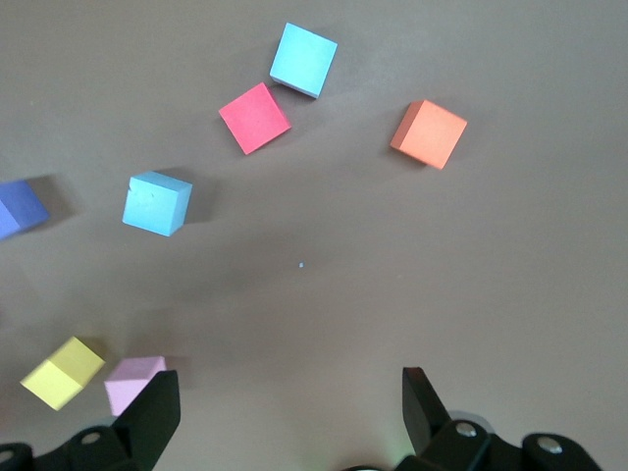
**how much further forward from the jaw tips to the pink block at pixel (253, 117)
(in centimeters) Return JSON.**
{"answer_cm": 29.7}

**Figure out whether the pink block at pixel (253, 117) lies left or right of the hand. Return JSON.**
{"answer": "left"}

